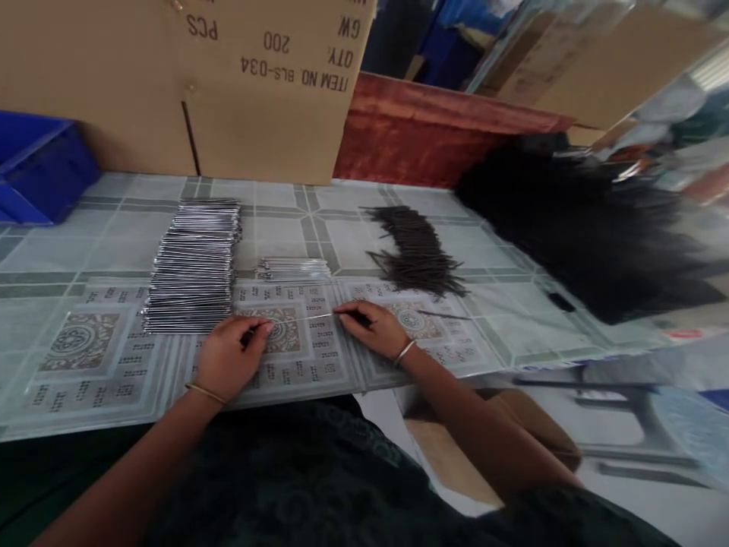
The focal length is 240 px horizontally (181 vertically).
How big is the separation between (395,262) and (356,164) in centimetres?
41.4

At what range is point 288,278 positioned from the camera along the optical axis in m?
0.422

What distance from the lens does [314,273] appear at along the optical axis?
0.449 m

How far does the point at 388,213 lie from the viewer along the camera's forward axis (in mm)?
653

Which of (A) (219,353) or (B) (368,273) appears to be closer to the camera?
(A) (219,353)

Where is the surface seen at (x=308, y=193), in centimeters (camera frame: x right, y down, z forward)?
(-15.3, -29.0, 64.7)

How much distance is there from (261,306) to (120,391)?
213 mm

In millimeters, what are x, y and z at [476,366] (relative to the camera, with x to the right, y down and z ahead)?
(182, 205, 440)

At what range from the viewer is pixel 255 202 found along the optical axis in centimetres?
54.0

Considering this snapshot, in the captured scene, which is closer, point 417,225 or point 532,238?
point 417,225

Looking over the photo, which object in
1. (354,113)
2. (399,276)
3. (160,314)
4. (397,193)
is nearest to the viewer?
(160,314)

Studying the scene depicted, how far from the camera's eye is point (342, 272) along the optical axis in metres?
0.481

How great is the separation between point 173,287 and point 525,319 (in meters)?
0.662

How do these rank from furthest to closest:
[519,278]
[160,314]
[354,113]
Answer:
[519,278], [354,113], [160,314]

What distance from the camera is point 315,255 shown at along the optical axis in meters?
0.493

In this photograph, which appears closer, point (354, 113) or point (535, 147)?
point (354, 113)

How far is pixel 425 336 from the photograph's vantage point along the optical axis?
44.1 cm

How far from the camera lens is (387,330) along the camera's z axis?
356 mm

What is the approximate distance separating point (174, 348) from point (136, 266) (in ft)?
0.660

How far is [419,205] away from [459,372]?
60.7 cm

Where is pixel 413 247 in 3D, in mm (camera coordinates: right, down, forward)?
(109, -80, 592)

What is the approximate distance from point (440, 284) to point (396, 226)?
0.213 metres

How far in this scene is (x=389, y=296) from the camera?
1.572 ft
